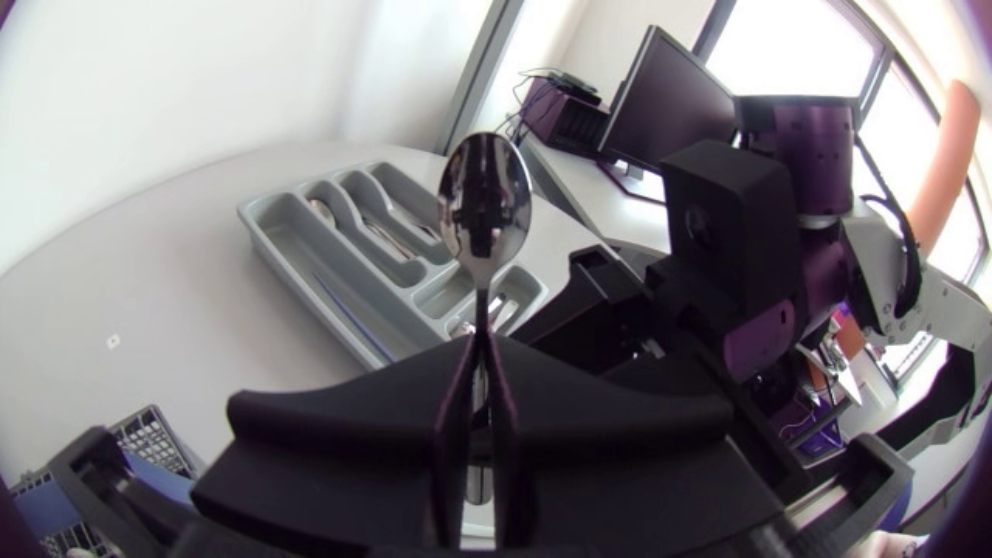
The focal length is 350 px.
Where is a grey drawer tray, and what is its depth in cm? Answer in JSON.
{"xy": [391, 301], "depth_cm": 38.5}
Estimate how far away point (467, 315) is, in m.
0.432
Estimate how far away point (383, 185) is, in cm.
58.8
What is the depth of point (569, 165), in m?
1.125
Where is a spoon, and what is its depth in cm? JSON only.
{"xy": [484, 192], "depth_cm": 10.0}
